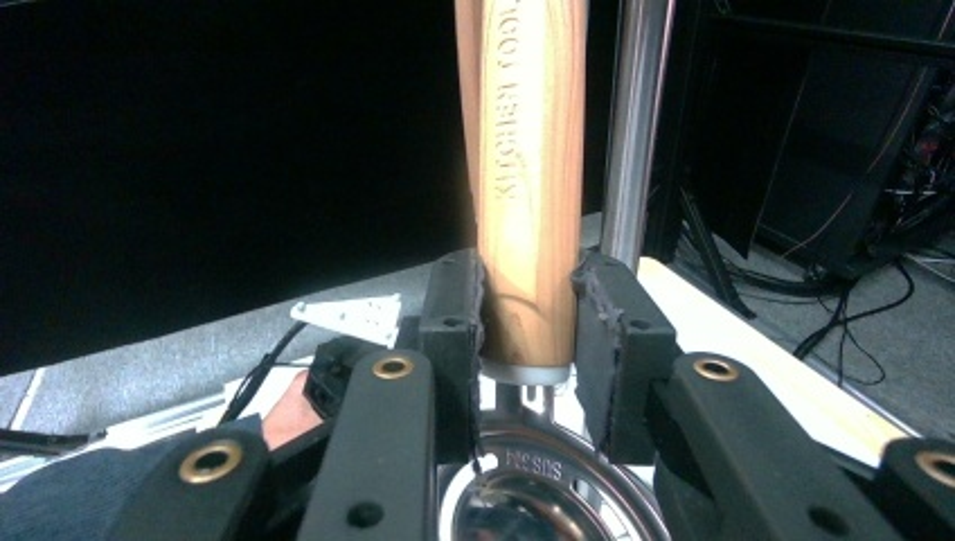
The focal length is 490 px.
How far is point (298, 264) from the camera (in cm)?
133.1
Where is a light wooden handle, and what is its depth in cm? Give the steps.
Pixel: (532, 30)
Endpoints: (478, 191), (579, 193)
Span in pixels = √((579 − 478)² + (193 − 191)²) = 101 px
Actual span ≈ 2.0 cm
Distance from the camera = focal length × actual span / span in pixels = 490 × 2.0 / 101 = 9.7 cm
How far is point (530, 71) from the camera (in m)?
0.093
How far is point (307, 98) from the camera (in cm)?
111.3
